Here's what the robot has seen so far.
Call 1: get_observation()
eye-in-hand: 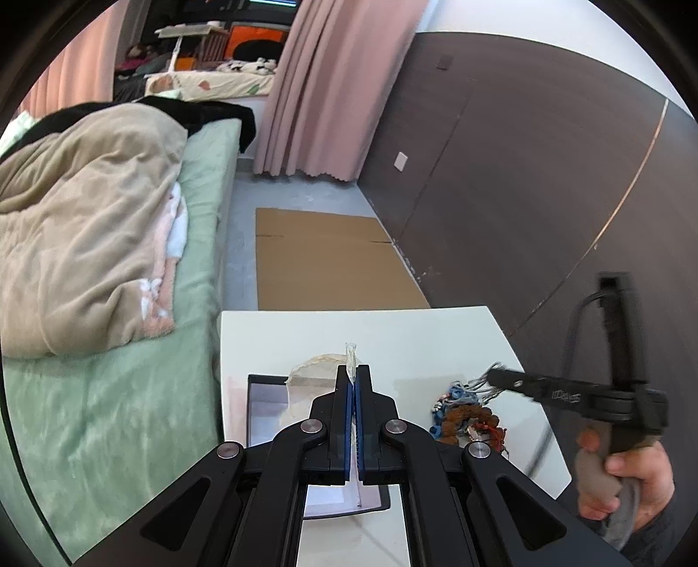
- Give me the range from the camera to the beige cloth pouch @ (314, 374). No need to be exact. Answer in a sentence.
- The picture puts the beige cloth pouch @ (314, 374) at a depth of 14 cm.
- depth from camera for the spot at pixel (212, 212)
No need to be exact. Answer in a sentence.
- The depth of the spot at pixel (212, 212) is 45 cm.
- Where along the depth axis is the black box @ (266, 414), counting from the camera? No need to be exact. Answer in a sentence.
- The z-distance from the camera to the black box @ (266, 414) is 24 cm.
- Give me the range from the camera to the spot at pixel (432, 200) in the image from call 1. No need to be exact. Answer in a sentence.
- Relative to the camera, the spot at pixel (432, 200) in the image from call 1 sits at a depth of 108 cm.
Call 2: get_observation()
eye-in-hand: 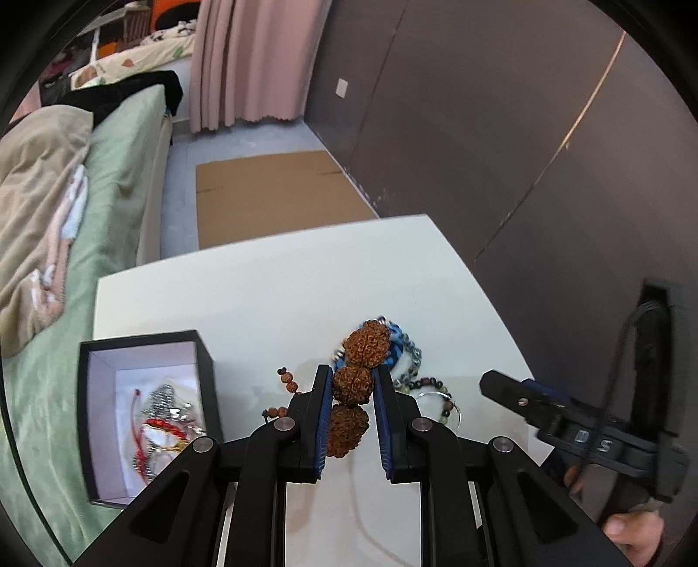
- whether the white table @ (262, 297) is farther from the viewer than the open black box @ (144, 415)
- Yep
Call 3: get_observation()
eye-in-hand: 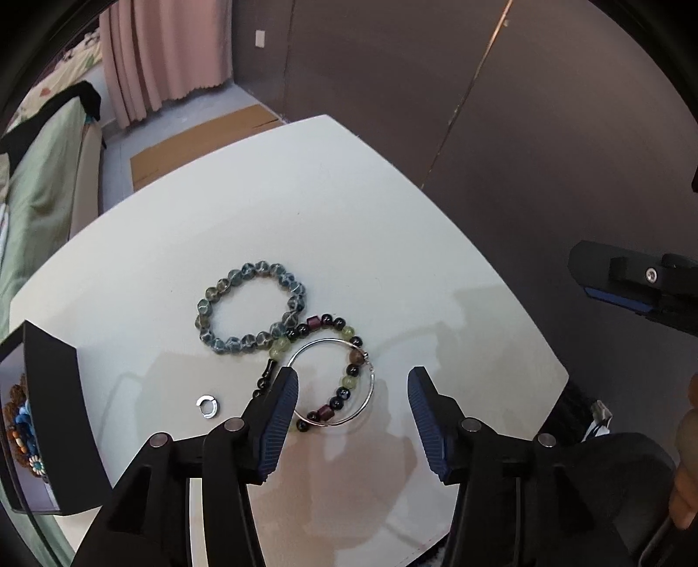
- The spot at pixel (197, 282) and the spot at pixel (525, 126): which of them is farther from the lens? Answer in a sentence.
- Of the two, the spot at pixel (197, 282) and the spot at pixel (525, 126), the farther is the spot at pixel (525, 126).
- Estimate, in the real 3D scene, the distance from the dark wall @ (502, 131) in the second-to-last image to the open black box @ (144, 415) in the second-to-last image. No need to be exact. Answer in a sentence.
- Measured in 3D, the distance from the dark wall @ (502, 131) in the second-to-last image to the open black box @ (144, 415) in the second-to-last image is 82 cm.
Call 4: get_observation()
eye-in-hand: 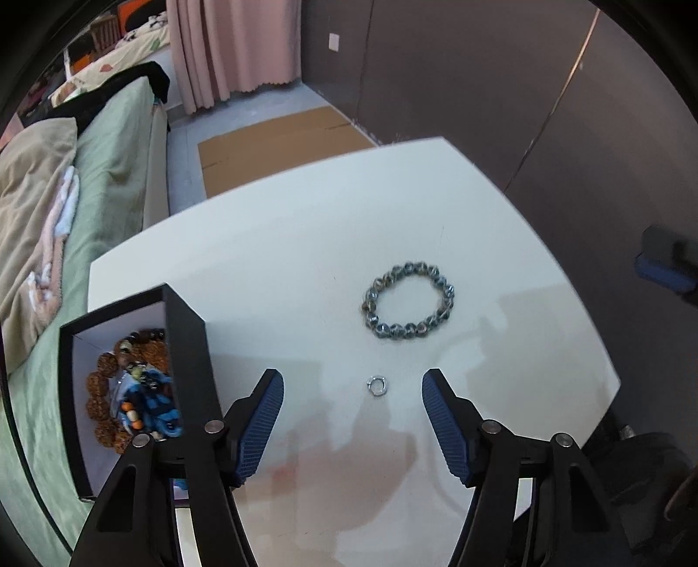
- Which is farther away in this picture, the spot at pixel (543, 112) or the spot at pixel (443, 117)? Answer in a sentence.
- Comparing how far the spot at pixel (543, 112) and the spot at pixel (443, 117) are from the camera, the farther is the spot at pixel (443, 117).
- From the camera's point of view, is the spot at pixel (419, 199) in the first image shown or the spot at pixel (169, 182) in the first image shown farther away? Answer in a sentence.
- Of the spot at pixel (169, 182) in the first image shown and the spot at pixel (419, 199) in the first image shown, the one with the larger depth is the spot at pixel (419, 199) in the first image shown.
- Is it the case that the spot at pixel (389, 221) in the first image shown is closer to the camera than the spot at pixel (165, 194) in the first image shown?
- Nope
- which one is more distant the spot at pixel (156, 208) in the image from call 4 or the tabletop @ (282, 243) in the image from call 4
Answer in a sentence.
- Of the spot at pixel (156, 208) in the image from call 4 and the tabletop @ (282, 243) in the image from call 4, the more remote from the camera is the spot at pixel (156, 208) in the image from call 4.
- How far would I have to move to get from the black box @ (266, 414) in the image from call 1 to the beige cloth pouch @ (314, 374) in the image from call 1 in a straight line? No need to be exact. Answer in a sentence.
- distance from the black box @ (266, 414) in the image from call 1 to the beige cloth pouch @ (314, 374) in the image from call 1 is roughly 14 cm
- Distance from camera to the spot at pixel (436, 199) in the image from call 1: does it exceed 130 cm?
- Nope
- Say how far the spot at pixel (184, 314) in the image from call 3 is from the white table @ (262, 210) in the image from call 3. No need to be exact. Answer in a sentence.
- In the real scene, the spot at pixel (184, 314) in the image from call 3 and the white table @ (262, 210) in the image from call 3 are separated by 10 cm, point to point.
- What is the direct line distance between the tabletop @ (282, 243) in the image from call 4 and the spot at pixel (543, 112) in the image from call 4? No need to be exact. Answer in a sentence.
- A straight line from the tabletop @ (282, 243) in the image from call 4 to the spot at pixel (543, 112) in the image from call 4 would be 61 cm long.
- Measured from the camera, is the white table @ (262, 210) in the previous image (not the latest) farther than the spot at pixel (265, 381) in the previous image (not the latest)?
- Yep
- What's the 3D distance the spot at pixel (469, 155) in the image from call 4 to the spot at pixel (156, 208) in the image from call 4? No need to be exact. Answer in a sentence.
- The distance separating the spot at pixel (469, 155) in the image from call 4 and the spot at pixel (156, 208) in the image from call 4 is roughly 85 cm.
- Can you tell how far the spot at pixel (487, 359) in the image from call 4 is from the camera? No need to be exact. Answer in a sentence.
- The estimated depth of the spot at pixel (487, 359) in the image from call 4 from the camera is 18 cm.
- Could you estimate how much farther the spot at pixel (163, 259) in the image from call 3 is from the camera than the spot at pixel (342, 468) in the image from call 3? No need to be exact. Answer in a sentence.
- The depth gap between the spot at pixel (342, 468) in the image from call 3 and the farther spot at pixel (163, 259) in the image from call 3 is 3 cm.
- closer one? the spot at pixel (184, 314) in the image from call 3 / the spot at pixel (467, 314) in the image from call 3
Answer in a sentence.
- For the spot at pixel (184, 314) in the image from call 3 versus the spot at pixel (467, 314) in the image from call 3, closer to the camera is the spot at pixel (184, 314) in the image from call 3.
